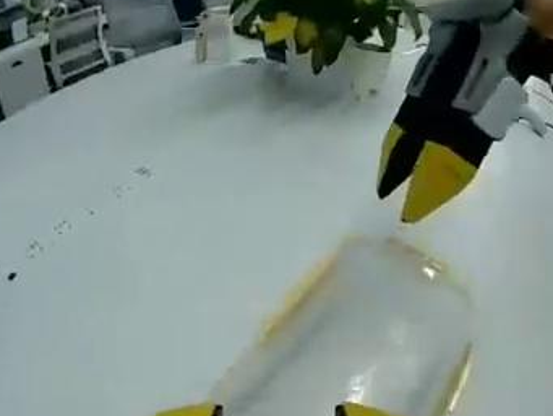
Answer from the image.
<question>What is the depth value of the spot at (377, 2)? Reply in plain English.</question>
<answer>The image puts the spot at (377, 2) at a depth of 46.0 cm.</answer>
<question>What is the depth value of the spot at (550, 173)? Reply in plain English.</question>
<answer>The image puts the spot at (550, 173) at a depth of 48.9 cm.</answer>
<question>What is the depth value of the spot at (411, 160)? Reply in plain English.</question>
<answer>The image puts the spot at (411, 160) at a depth of 22.1 cm.</answer>
